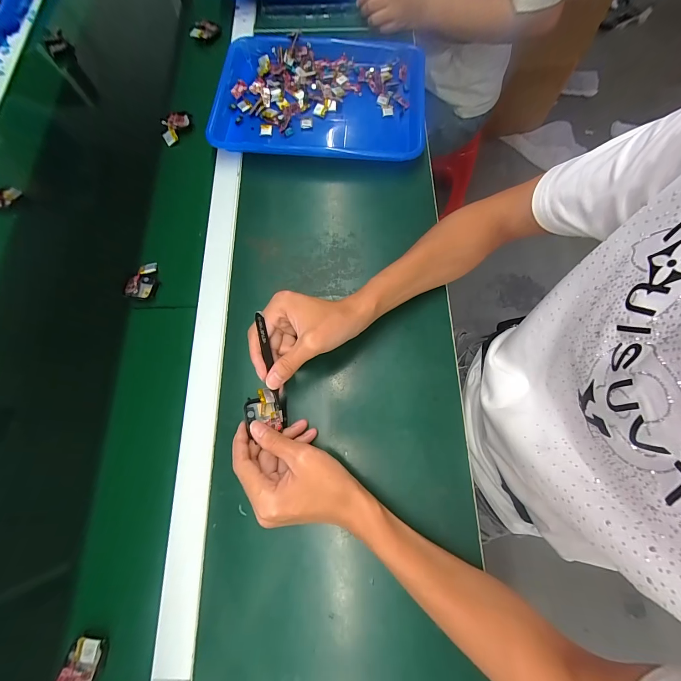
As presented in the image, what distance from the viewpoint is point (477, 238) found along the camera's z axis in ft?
1.241

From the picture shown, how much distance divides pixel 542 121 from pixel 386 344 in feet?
5.327

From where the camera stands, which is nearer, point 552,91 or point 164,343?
point 164,343

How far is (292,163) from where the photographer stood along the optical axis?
1.631 feet

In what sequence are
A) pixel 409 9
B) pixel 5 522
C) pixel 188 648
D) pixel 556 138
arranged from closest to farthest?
pixel 188 648 → pixel 409 9 → pixel 5 522 → pixel 556 138

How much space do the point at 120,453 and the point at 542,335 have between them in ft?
1.898

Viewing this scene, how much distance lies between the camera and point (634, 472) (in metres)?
0.228

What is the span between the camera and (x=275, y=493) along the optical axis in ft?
0.878

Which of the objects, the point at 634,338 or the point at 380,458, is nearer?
the point at 634,338

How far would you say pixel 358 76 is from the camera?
0.523 meters

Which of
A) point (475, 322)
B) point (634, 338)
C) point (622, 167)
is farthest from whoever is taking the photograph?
point (475, 322)

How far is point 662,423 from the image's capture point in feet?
0.650

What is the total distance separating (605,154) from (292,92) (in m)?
0.477

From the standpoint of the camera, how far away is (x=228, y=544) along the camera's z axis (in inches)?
13.06

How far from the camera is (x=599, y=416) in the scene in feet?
0.846

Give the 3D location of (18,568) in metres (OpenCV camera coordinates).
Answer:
(-0.652, 0.462, 0.619)

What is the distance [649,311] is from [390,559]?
28.5 centimetres

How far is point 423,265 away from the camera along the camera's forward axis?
1.196 feet

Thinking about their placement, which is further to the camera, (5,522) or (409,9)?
(5,522)

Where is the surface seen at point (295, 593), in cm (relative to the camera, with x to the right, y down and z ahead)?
(-4.7, 26.4, 31.8)

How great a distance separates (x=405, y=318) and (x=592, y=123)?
5.591 ft

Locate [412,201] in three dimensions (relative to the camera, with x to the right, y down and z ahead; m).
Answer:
(0.107, -0.207, 0.454)

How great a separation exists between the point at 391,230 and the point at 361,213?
2.12 inches
